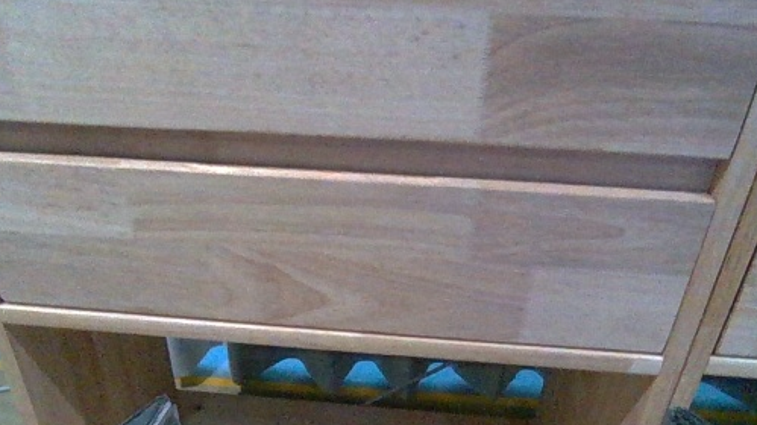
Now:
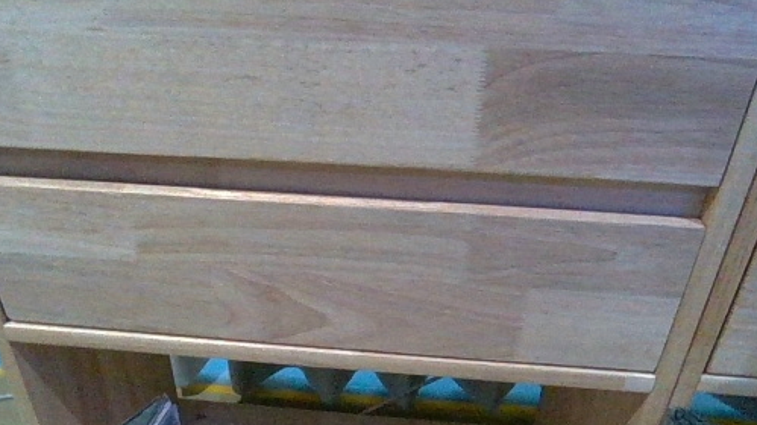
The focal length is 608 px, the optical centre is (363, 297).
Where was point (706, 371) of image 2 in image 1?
[714, 352]
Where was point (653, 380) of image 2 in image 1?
[660, 362]
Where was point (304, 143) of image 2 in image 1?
[304, 115]
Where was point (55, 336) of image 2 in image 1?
[50, 317]
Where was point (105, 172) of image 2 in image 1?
[101, 147]
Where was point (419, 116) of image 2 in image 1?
[422, 86]
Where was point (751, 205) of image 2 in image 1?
out of view
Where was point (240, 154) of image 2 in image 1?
[239, 126]
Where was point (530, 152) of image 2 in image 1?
[536, 123]
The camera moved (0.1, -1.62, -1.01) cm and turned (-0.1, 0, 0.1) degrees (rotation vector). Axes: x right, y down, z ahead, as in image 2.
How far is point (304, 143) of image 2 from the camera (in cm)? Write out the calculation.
In image 1: (304, 115)
Lens distortion: small
Without the rotation = (304, 115) rotated by (0.1, 0, -0.1) degrees = (304, 114)
Disparity in y = 114 - 143 = -29 px
Pixels from centre = 114 - 297 = -183 px
Depth = (focal length * move down - pixels from centre * move ahead) / disparity = (608 * (-1.62) - (-183) * (-1.01)) / (-29) = (-984.96 - 184.83) / (-29) = -1169.79 / (-29) = 40.3 cm
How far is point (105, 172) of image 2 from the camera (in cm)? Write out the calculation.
In image 1: (101, 147)
Lens distortion: small
Without the rotation = (101, 147) rotated by (0.1, 0, -0.1) degrees = (101, 146)
Disparity in y = 146 - 172 = -26 px
Pixels from centre = 146 - 297 = -151 px
Depth = (focal length * move down - pixels from centre * move ahead) / disparity = (608 * (-1.62) - (-151) * (-1.01)) / (-26) = (-984.96 - 152.51) / (-26) = -1137.47 / (-26) = 43.7 cm
